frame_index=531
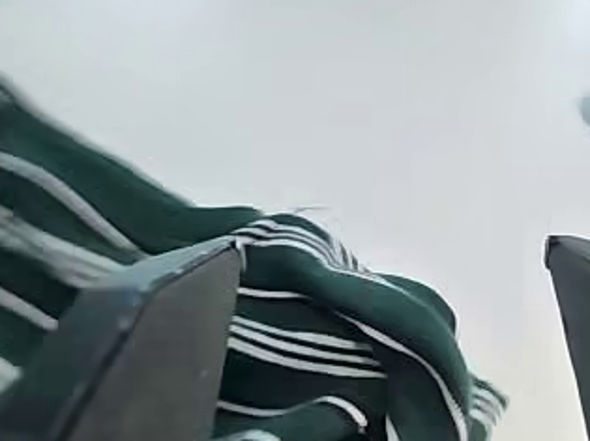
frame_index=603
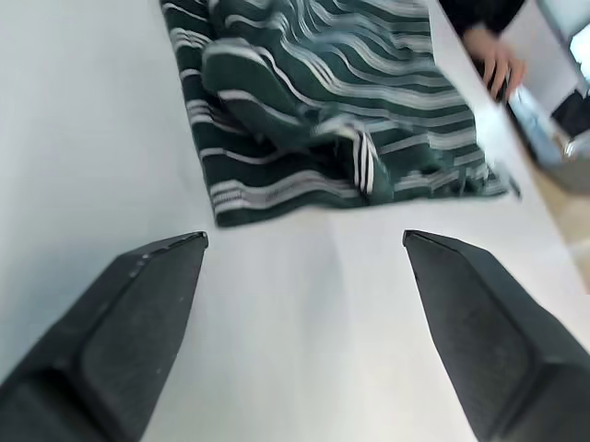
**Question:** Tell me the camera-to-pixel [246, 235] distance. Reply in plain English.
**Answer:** The distance from the camera to pixel [246, 235] is 119 mm.

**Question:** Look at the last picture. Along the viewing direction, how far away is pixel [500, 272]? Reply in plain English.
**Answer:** From where the picture was taken, pixel [500, 272] is about 62 mm away.

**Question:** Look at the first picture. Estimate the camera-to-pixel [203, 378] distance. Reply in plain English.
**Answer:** Pixel [203, 378] sits 88 mm from the camera.

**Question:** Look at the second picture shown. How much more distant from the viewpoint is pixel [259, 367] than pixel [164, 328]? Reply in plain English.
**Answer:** Seen from the camera, pixel [259, 367] lies further off than pixel [164, 328] by about 32 mm.

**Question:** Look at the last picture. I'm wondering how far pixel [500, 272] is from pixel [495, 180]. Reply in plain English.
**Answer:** Pixel [500, 272] lies at a distance from pixel [495, 180] of about 268 mm.

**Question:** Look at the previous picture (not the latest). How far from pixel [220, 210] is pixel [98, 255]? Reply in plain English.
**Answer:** Pixel [98, 255] and pixel [220, 210] sit about 39 mm from each other.

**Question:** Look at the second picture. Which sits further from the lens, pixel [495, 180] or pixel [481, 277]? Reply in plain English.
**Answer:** Of pixel [481, 277] and pixel [495, 180], the more remote from the camera is pixel [495, 180].

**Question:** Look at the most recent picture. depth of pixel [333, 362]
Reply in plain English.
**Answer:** Along the camera's viewing axis, pixel [333, 362] is 118 mm out.

